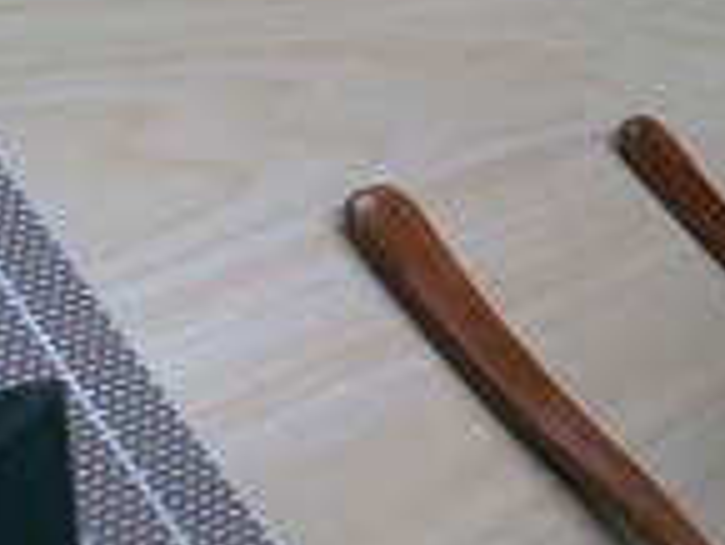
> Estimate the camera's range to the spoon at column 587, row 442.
19.8 cm
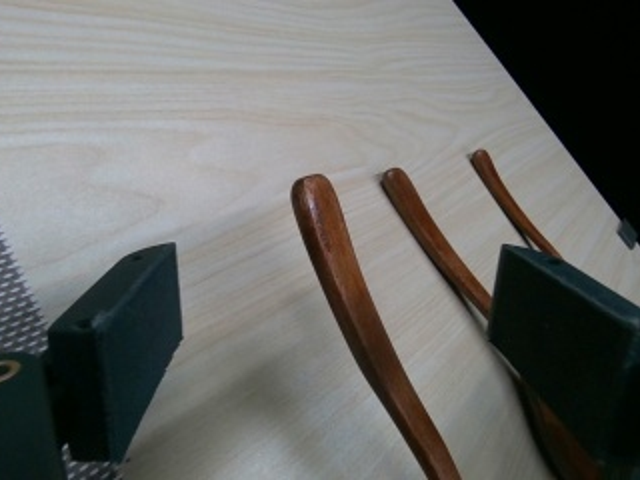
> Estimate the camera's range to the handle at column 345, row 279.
10.9 cm
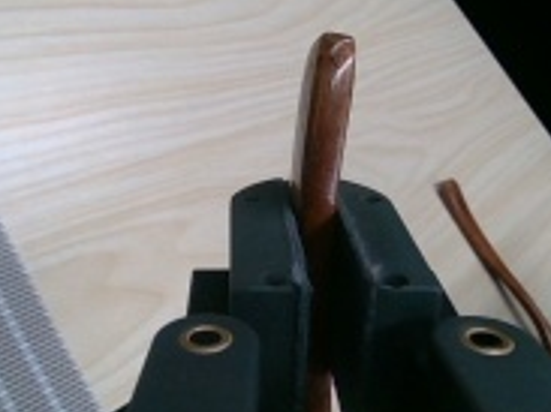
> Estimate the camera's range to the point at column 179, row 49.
32.0 cm
